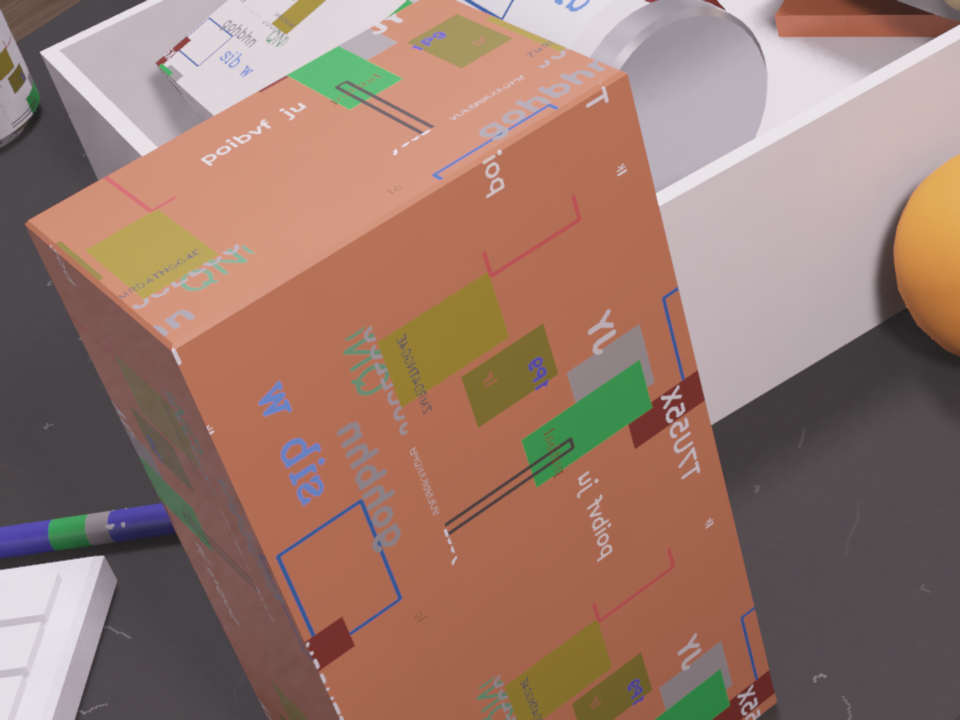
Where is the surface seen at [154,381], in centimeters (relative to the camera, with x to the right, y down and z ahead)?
(-5.7, 0.4, 31.9)

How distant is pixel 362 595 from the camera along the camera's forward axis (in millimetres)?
339

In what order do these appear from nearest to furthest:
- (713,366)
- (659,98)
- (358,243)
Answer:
(358,243) < (713,366) < (659,98)

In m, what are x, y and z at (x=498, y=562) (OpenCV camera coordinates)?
(0.004, 0.039, 0.356)

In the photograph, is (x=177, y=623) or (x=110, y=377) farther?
(x=177, y=623)

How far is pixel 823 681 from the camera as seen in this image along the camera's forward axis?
0.43 m

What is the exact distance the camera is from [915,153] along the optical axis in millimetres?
504

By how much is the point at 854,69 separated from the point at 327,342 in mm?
371

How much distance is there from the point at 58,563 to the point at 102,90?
0.21m

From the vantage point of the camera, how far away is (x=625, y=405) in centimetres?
35.9

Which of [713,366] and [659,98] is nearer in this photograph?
[713,366]

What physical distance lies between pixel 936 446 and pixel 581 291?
17.7 centimetres

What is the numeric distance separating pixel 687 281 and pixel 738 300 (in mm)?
20

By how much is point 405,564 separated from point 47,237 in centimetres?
8.9

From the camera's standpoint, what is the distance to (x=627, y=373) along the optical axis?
356 mm

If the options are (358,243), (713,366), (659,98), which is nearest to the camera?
(358,243)

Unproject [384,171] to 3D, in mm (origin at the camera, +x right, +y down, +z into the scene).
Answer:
(-17, -33, 320)

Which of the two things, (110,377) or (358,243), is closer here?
(358,243)

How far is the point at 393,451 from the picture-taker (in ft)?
1.08

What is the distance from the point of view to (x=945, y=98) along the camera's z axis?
1.641ft

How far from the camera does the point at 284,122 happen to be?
34.3cm

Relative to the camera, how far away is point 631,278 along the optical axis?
347 millimetres

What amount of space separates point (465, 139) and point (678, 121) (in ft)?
0.85
